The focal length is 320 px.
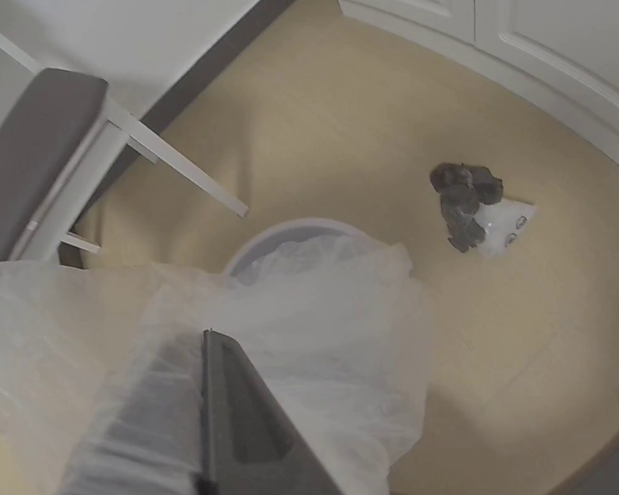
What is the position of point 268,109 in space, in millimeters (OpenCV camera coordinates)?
(-89, -342, 754)

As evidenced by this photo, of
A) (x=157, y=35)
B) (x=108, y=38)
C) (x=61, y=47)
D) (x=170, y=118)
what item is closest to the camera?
(x=61, y=47)

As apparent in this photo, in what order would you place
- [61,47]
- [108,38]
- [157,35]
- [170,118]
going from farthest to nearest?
[170,118] > [157,35] > [108,38] > [61,47]

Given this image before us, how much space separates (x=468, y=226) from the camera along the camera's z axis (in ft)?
1.546

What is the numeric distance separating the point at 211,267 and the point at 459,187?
1.621 feet

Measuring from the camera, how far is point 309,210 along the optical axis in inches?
25.73

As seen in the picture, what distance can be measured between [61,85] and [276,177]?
472mm

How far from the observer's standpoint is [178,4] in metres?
0.615

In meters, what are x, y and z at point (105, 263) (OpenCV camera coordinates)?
(-0.563, 0.070, 0.788)

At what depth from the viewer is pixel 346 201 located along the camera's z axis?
2.076 feet

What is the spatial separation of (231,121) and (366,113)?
0.352 metres

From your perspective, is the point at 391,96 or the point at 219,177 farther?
the point at 219,177

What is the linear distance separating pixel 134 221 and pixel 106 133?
50.6cm

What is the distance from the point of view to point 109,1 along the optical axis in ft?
1.623

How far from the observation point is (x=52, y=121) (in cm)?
30.3

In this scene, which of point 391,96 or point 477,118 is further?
point 391,96

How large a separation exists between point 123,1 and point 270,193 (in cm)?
59.2

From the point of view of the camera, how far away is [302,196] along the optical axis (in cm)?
66.3

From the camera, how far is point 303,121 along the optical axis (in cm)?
71.1

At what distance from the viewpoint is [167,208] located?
0.770 metres

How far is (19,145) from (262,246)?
403mm

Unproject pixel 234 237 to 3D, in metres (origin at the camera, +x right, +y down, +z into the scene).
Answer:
(-0.158, -0.018, 0.684)
